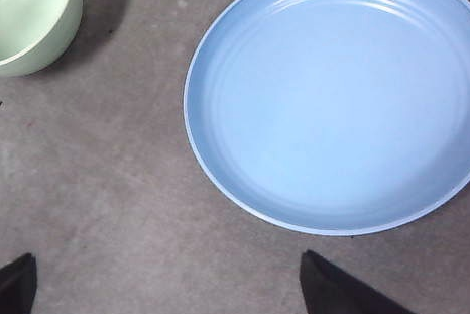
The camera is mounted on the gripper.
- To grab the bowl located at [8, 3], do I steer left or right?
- From what I can see, left.
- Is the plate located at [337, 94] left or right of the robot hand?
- It's right for the plate located at [337, 94].
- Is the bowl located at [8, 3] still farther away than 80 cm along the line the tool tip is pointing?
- no
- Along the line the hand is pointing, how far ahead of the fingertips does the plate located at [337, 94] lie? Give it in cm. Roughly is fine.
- Around 22 cm to go.
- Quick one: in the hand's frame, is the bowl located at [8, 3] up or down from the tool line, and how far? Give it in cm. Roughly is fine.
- It's 5 cm up.
